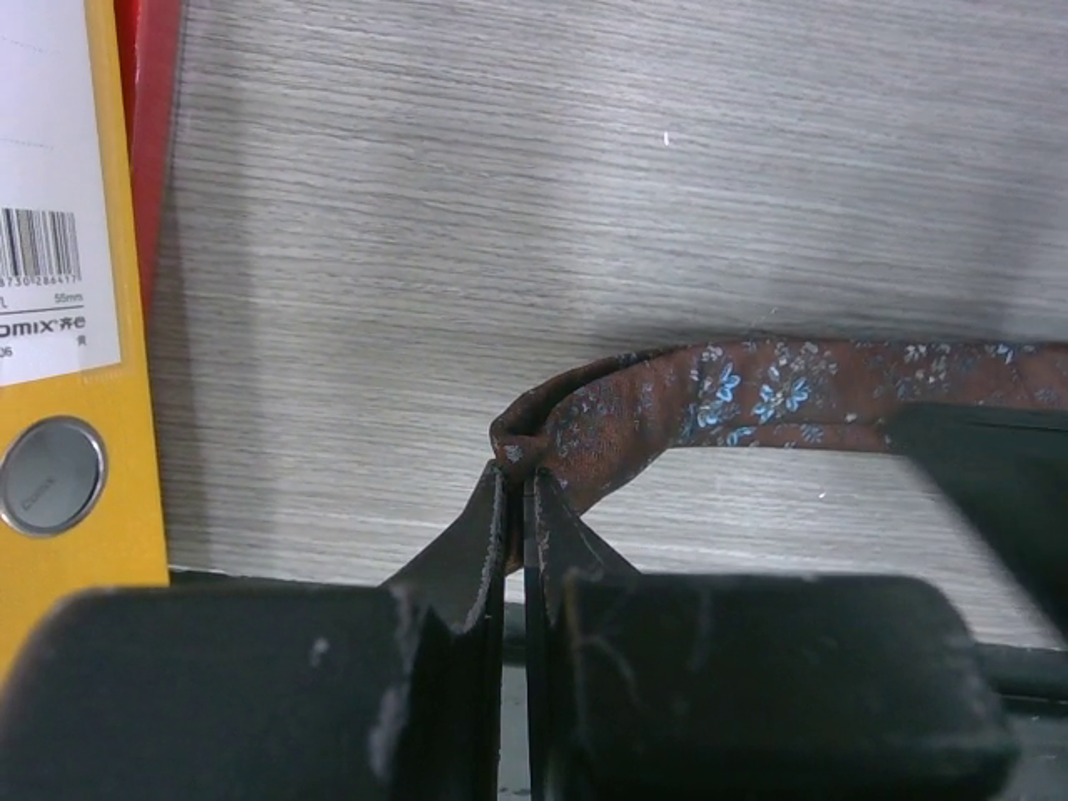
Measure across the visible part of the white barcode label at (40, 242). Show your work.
Real size ≈ 1.7 cm
Opposite edges: (40, 211), (40, 284)
Size in pixels = 284 − 211 = 73 px
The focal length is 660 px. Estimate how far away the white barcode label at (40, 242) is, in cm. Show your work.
Depth = focal length × real size ÷ size in pixels = 660 × 1.7 ÷ 73 = 15.4 cm
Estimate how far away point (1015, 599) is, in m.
0.269
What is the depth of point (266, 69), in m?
0.199
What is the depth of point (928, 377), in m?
0.222
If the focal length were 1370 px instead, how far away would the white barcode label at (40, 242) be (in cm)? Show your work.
Depth = focal length × real size ÷ size in pixels = 1370 × 1.7 ÷ 73 = 31.9 cm
